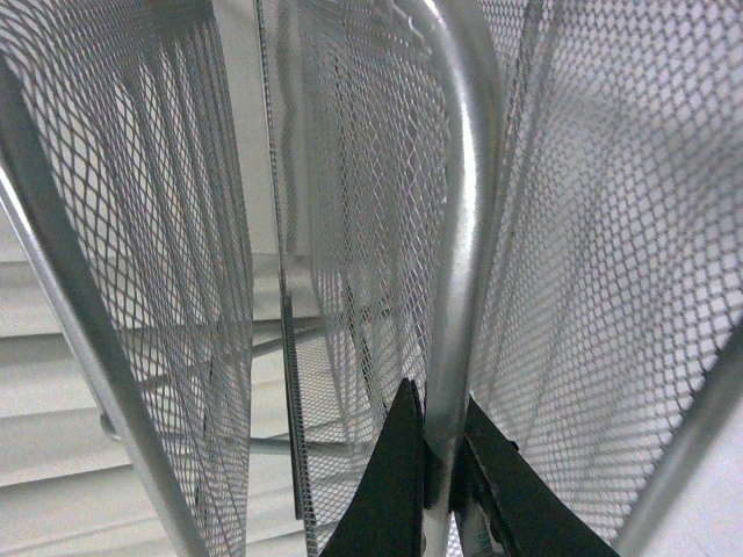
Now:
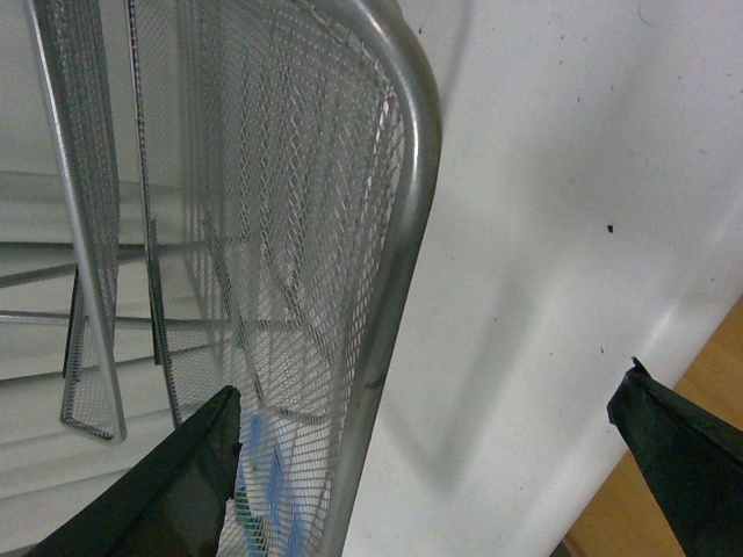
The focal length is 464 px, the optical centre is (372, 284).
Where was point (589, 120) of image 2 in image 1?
out of view
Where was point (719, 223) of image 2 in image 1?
out of view
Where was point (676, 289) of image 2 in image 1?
out of view
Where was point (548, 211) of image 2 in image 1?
out of view
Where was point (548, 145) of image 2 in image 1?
out of view
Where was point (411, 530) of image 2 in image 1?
out of view
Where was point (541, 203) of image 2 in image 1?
out of view
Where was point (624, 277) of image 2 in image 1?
out of view
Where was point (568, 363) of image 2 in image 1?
out of view
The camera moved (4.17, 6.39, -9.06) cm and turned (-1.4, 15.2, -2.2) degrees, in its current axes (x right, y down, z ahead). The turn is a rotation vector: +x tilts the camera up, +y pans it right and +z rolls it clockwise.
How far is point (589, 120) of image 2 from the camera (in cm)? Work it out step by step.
In image 1: out of view, so can't triangulate
Estimated depth: about 15.3 cm
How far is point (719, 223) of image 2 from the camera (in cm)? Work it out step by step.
In image 1: out of view, so can't triangulate
Estimated depth: about 12.2 cm
